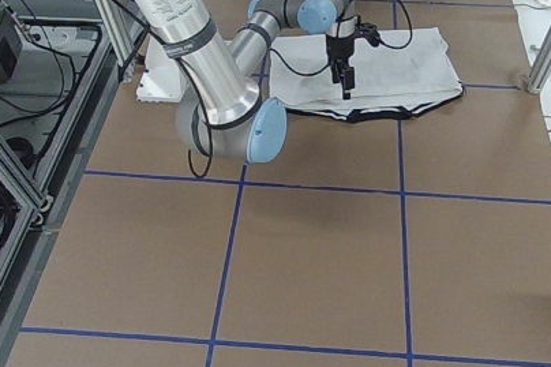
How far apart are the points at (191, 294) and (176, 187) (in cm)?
29.6
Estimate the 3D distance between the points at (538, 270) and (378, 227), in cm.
36.3
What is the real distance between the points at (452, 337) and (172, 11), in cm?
79.8
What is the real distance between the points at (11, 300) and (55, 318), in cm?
115.9
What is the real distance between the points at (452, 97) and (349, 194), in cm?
44.1
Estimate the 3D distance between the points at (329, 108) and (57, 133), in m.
1.517
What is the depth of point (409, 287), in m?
1.096
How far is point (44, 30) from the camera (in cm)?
281.4
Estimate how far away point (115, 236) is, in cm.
116.8
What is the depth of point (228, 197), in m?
1.232
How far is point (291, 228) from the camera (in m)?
1.179
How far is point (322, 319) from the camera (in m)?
1.052
